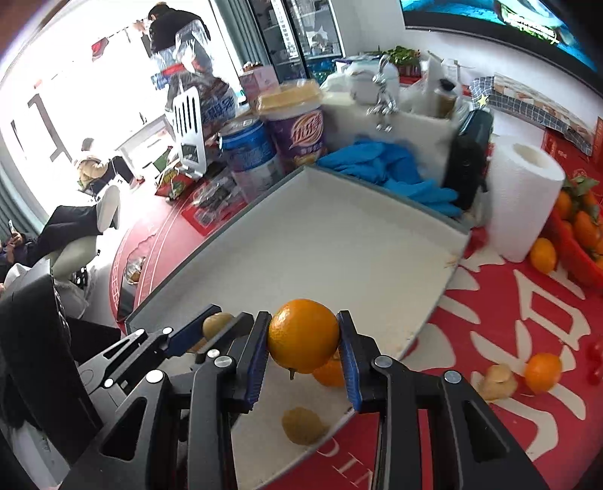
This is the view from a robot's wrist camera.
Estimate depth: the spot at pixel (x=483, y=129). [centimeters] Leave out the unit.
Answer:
16.7
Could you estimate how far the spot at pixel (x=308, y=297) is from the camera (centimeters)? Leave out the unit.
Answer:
19.6
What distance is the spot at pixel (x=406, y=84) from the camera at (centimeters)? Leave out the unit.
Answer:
107.8
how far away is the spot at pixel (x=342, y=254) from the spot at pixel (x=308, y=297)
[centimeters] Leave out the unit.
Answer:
5.2
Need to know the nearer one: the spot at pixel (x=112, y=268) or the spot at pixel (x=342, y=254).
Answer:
spot at pixel (x=342, y=254)
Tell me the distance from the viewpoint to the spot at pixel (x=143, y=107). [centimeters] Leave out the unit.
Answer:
159.8
